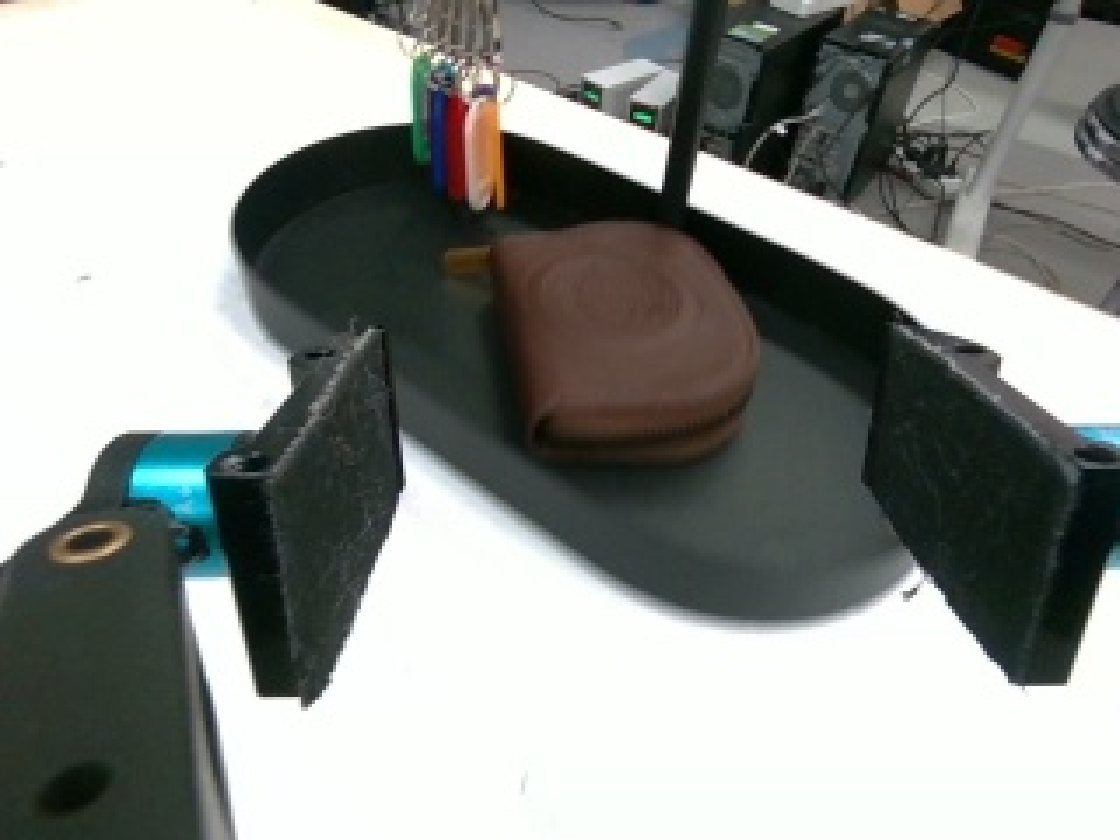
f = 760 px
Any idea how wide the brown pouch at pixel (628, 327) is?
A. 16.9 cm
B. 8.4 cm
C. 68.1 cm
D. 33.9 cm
B
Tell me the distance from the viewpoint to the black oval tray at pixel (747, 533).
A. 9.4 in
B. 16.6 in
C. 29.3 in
A
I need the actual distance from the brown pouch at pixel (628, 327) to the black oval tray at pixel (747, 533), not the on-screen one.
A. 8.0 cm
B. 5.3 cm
A
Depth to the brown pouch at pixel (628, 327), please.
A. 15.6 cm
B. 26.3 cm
B
